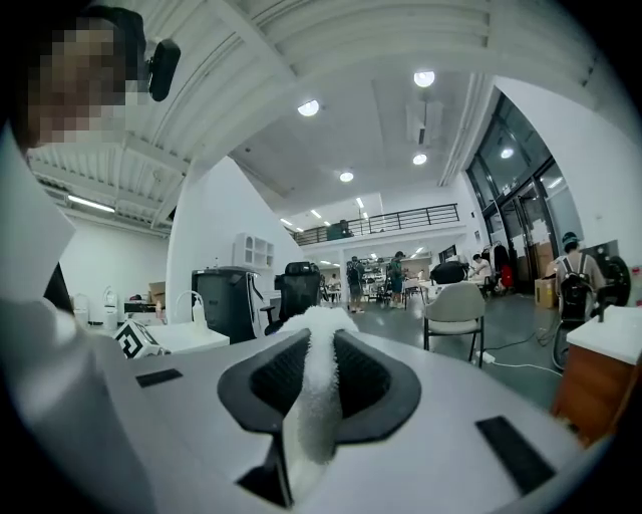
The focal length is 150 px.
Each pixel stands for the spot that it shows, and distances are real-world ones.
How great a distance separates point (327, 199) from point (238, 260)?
18.823 feet

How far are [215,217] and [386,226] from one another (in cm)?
622.6

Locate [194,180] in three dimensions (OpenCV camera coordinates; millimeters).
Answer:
(-1564, -915, 1391)

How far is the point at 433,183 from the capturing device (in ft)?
18.56

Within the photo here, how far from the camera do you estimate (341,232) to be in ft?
23.26

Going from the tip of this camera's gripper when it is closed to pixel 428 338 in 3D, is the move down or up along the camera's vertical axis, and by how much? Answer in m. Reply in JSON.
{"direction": "down", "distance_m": 0.639}

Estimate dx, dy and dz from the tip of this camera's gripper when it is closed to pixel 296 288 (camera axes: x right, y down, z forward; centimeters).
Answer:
(-31.8, 35.5, 171.0)

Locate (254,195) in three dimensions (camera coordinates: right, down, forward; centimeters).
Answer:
(-175.0, -153.8, 351.5)

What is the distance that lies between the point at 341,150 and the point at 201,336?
6642mm

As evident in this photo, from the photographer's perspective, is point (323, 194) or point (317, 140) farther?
point (323, 194)

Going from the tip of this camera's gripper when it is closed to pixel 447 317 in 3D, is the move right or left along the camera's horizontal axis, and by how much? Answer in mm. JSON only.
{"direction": "right", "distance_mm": 903}

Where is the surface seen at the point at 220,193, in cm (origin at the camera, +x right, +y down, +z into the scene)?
(-197.9, -120.0, 246.5)

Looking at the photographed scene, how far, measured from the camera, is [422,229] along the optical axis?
5483mm

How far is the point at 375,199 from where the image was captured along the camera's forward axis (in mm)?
6863

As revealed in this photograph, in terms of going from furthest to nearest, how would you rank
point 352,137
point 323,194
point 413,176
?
point 323,194
point 413,176
point 352,137

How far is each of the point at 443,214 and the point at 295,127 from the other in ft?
21.77

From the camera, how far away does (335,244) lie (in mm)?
6919

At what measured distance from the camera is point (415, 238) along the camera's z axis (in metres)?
5.62

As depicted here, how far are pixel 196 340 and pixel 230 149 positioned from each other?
1.91 metres

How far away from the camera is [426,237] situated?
547.3 cm

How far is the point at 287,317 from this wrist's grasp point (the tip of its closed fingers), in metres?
1.79

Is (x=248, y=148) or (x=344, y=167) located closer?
(x=248, y=148)

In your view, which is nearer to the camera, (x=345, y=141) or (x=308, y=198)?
(x=345, y=141)

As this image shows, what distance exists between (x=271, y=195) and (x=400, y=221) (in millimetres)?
6675

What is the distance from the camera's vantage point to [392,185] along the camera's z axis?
6307 mm

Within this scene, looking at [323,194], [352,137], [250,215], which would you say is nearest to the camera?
[250,215]

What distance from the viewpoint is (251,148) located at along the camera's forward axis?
15.696 ft
